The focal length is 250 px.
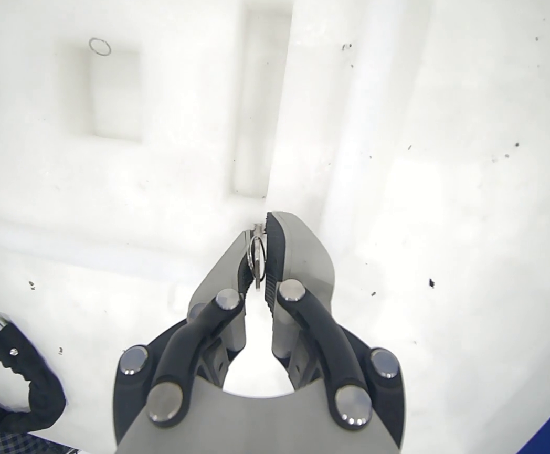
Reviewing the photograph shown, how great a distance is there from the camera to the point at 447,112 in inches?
5.74

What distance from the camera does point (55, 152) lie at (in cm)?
14.1

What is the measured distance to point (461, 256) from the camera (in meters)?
0.179

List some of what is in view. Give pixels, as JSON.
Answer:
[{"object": "thin wire ring", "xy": [99, 45]}]

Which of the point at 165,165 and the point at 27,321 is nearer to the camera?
the point at 165,165

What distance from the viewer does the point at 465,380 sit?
0.221 m

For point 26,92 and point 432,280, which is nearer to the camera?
point 26,92

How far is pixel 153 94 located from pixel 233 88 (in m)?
0.044

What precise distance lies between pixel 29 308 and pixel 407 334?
357mm

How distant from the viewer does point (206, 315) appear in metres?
0.080

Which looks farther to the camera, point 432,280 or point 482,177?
point 432,280

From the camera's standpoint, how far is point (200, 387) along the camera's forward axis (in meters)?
0.061

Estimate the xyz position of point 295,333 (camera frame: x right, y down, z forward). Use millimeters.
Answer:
(6, 34, 80)

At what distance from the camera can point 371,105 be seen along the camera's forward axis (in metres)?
0.121

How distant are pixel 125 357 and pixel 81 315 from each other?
0.216 metres

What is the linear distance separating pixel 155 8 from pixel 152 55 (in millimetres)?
21

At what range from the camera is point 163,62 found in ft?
0.404

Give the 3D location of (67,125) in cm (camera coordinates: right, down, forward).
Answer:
(-12.0, -5.9, 13.6)
